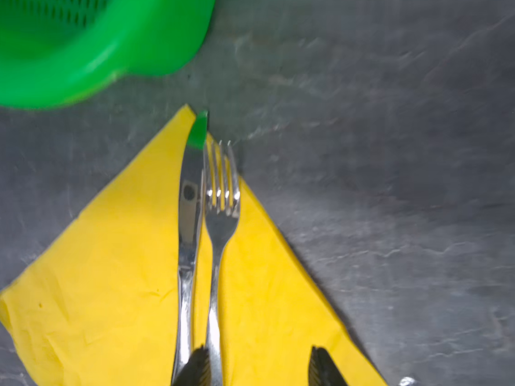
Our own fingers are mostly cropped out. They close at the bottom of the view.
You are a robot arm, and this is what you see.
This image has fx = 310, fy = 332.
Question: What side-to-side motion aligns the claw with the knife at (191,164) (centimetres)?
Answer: 4.0 cm left

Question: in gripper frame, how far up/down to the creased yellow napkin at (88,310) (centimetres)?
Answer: 8.0 cm down

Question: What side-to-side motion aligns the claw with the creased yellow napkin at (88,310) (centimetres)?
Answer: 11.9 cm left

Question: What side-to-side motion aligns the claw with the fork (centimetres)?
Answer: 2.1 cm left

